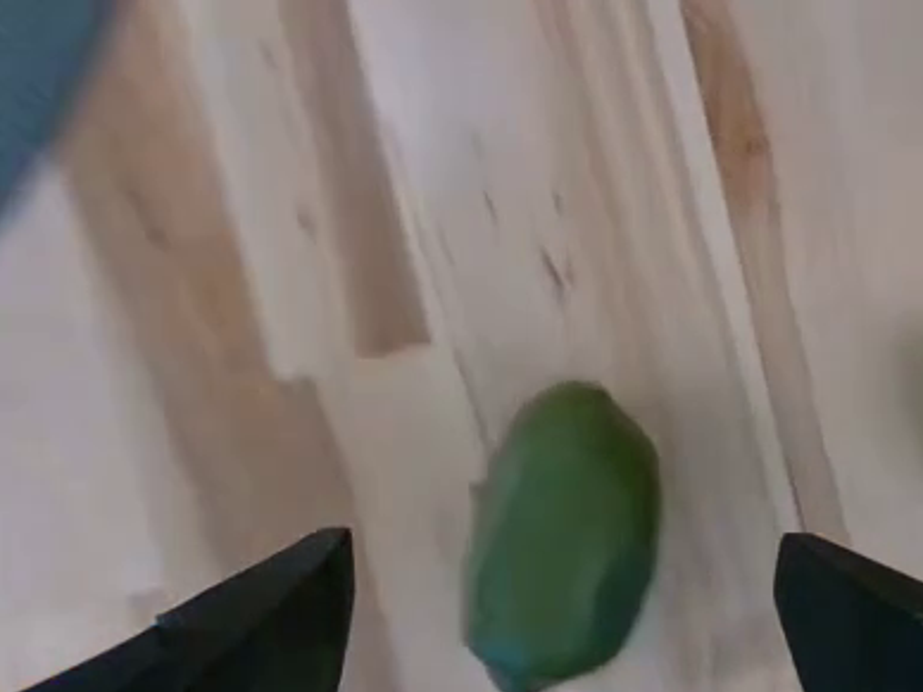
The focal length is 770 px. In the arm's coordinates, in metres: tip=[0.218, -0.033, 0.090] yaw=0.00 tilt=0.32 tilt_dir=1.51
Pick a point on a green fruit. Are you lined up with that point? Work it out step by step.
Green fruit: pixel (567, 514)
Going straight down, the gripper lands at: (552, 510)
Offset right in the image ≈ 0.004 m
Offset up in the image ≈ -0.001 m
Image right, in the arm's axes = (cos(yaw), sin(yaw)) = (cos(0.00), sin(0.00)) = (1.000, 0.000)
Image up, in the arm's axes = (-sin(yaw), cos(yaw)) = (0.000, 1.000)
Move = offset right · image right + offset up · image up = 0.004 · (1.000, 0.000) + (-0.001) · (0.000, 1.000) = (0.004, -0.001) m
Goal = tip + move = (0.218, -0.033) + (0.004, -0.001) = (0.222, -0.034) m
Distance to move = √(0.004² + (-0.001)²) = 0.004 m
Lined up (within 0.02 m)? 0.004 < 0.02, so yes
